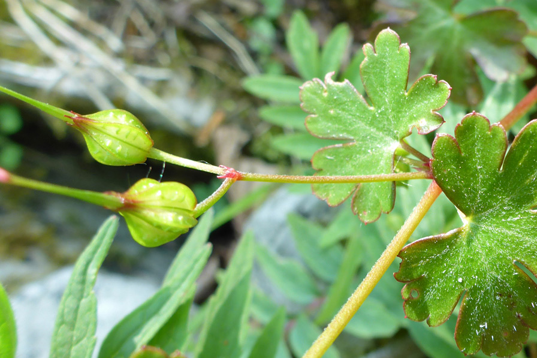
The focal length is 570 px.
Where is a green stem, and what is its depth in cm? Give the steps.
Location: (284, 177)
Edges: (148, 156), (428, 177)
Apparent size = sqrt((428 - 148)^2 + (177 - 156)^2) = 281 px
Real size ≈ 2.5 cm
Distance from the camera = focal length * real size / apparent size = 570 * 2.5 / 281 = 5.1 cm
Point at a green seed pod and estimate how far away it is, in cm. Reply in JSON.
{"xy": [114, 137], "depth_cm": 5.0}
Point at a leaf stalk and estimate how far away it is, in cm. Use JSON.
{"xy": [356, 296], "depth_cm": 5.4}
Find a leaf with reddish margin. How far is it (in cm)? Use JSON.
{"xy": [514, 237], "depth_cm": 5.5}
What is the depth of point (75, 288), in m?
0.07
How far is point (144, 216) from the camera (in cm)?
4.7
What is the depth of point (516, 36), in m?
0.07
